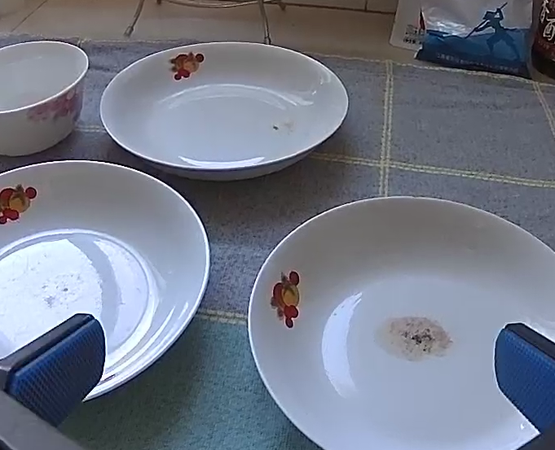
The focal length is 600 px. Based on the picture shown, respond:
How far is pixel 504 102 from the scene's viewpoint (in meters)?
0.506

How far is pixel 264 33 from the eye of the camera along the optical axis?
59.1cm

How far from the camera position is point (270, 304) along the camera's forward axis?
30.1 centimetres

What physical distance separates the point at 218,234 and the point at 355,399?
0.141 m

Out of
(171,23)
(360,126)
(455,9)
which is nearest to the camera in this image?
(360,126)

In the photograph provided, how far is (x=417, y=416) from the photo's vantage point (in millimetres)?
276

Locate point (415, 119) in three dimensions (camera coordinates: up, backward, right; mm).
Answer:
(85, -478, 112)

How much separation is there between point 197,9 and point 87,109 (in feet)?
0.740

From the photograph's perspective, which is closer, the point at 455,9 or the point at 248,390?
the point at 248,390

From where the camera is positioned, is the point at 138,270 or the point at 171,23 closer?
the point at 138,270

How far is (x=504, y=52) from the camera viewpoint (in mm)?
529

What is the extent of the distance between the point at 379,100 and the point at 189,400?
31.5cm

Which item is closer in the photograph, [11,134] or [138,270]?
[138,270]

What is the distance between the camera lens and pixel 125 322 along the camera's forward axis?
314mm

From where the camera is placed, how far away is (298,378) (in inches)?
11.17

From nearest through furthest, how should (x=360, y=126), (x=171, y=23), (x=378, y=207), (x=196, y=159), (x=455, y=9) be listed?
1. (x=378, y=207)
2. (x=196, y=159)
3. (x=360, y=126)
4. (x=455, y=9)
5. (x=171, y=23)

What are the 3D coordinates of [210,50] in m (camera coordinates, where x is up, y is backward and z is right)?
(0.148, -0.500, -0.058)

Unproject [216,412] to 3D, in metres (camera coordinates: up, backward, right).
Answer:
(-0.090, -0.282, -0.030)

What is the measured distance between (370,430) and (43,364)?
0.196m

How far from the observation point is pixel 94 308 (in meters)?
0.320

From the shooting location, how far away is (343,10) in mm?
651

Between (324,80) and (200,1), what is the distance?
281mm

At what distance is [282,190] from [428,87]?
0.198 m
